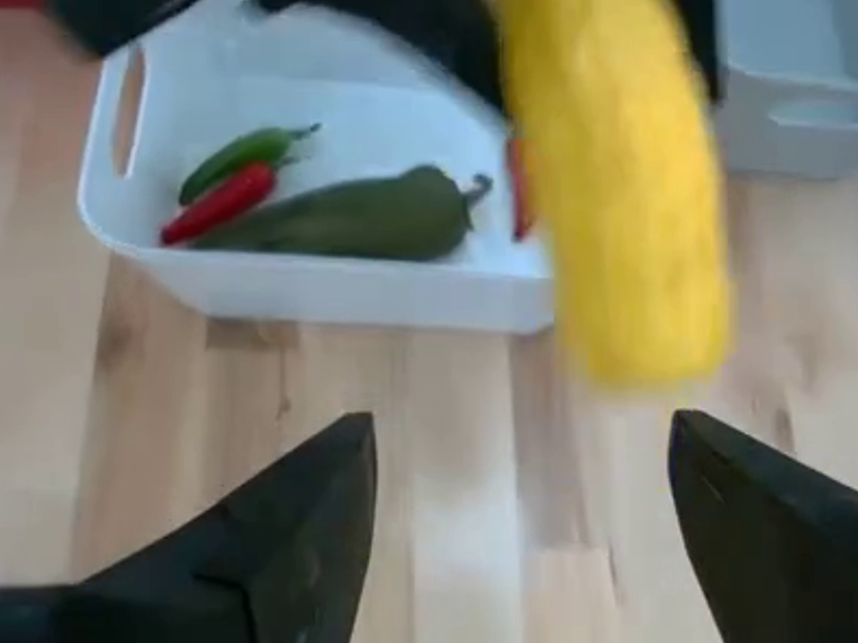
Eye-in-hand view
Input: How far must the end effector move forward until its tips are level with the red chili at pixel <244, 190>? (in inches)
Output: roughly 8.3 inches
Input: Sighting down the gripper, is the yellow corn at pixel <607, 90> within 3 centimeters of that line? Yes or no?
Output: no
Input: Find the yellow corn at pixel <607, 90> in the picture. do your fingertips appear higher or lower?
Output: lower
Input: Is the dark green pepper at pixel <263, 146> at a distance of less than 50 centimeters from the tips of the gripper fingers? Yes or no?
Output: yes
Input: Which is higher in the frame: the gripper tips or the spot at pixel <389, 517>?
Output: the gripper tips
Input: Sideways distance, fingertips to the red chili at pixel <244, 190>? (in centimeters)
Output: 10.4 centimeters to the left
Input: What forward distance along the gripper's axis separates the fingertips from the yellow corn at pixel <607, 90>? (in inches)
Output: roughly 1.7 inches
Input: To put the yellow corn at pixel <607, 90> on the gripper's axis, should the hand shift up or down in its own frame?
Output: up
